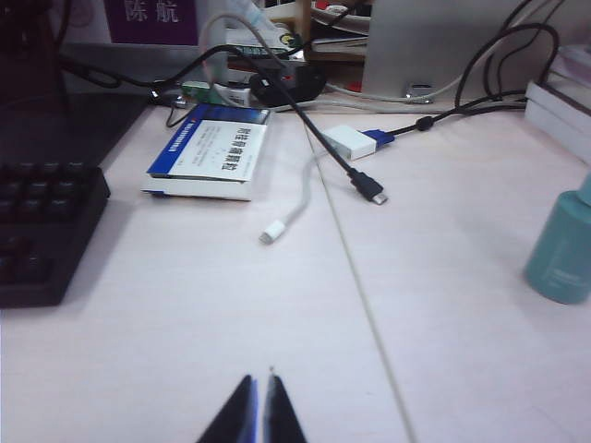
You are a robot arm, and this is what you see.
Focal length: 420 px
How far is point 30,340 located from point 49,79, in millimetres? 375 mm
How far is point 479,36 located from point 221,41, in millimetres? 365 mm
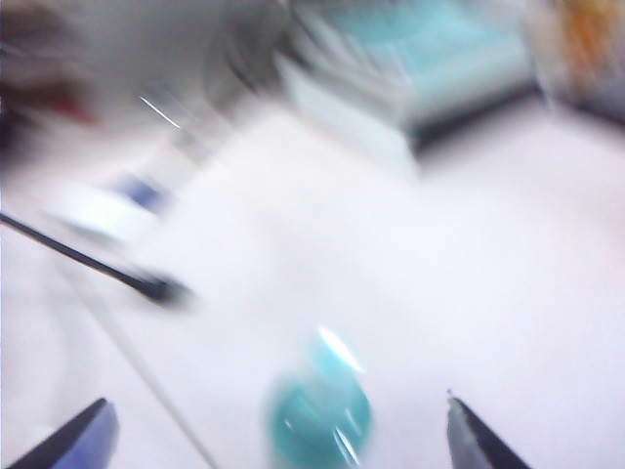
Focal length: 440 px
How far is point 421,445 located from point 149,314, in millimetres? 206 mm
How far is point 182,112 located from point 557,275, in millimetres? 456 mm
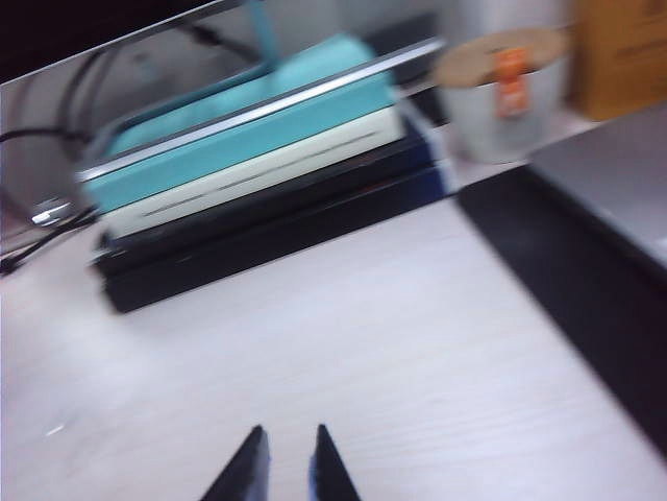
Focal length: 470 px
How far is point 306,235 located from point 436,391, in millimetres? 179 mm
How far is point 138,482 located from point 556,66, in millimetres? 386 mm
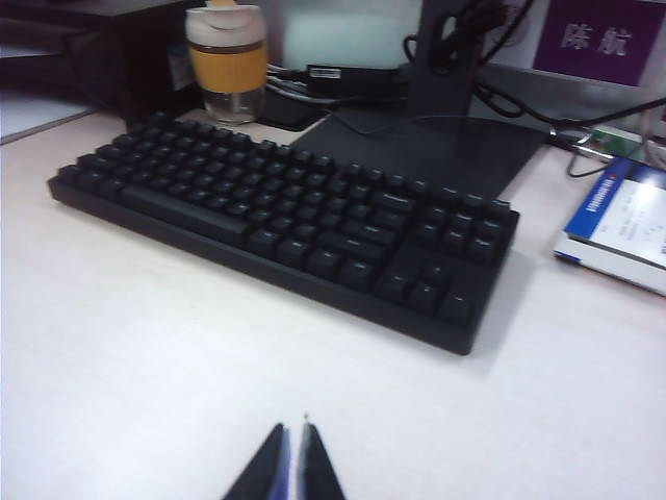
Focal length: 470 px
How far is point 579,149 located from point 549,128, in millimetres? 47 mm
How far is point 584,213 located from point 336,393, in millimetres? 265 mm
